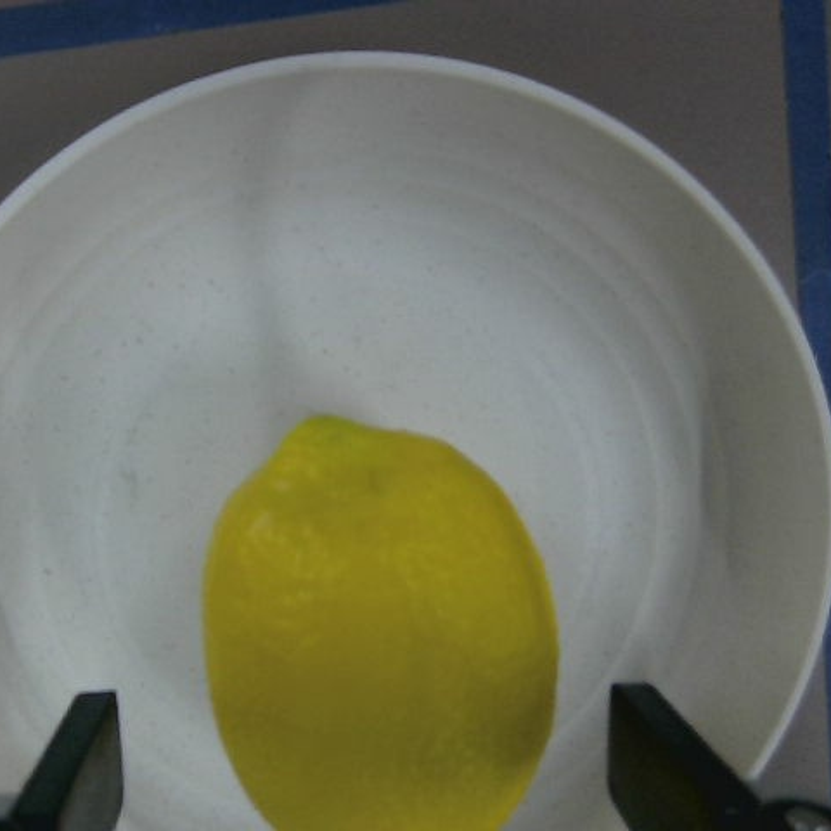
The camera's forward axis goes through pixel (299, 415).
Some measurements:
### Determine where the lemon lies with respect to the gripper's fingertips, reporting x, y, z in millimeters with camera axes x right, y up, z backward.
2, 23, 31

